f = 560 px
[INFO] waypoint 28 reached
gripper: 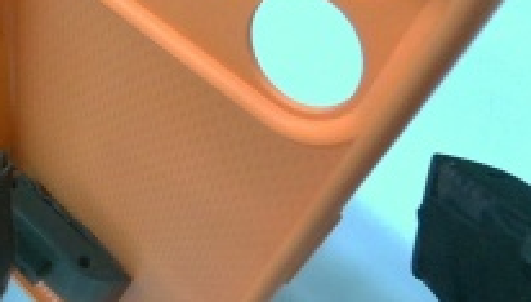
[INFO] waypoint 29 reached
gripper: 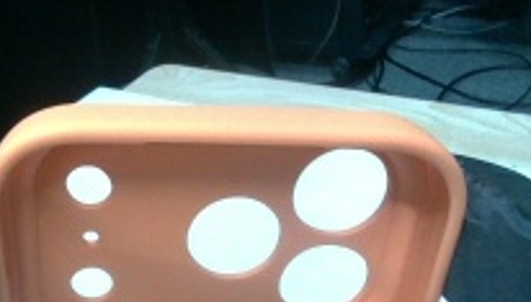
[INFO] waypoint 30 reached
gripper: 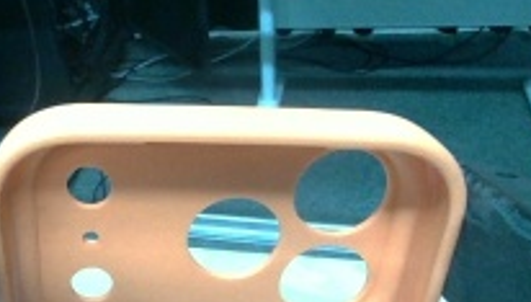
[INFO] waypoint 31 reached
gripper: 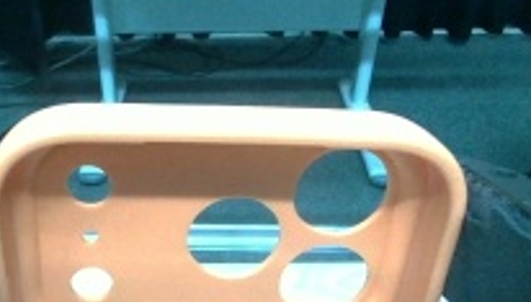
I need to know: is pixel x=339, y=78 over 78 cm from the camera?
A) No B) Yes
B
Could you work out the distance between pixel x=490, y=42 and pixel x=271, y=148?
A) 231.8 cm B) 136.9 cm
A
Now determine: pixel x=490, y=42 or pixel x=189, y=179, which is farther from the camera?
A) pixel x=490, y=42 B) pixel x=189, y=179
A
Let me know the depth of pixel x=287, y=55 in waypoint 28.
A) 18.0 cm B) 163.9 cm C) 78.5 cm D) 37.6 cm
D
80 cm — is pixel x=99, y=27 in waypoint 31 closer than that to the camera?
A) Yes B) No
B
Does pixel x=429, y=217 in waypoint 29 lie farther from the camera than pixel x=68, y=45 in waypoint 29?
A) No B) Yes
A
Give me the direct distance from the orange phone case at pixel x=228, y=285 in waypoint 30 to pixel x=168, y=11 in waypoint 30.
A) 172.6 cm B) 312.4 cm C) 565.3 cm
A
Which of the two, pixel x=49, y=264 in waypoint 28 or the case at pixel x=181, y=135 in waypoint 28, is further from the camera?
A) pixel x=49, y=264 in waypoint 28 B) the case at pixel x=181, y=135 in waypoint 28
A
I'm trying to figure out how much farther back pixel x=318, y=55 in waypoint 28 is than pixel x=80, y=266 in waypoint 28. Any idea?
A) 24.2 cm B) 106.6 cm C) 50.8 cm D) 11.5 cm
A
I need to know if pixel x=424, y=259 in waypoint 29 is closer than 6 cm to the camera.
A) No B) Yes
A
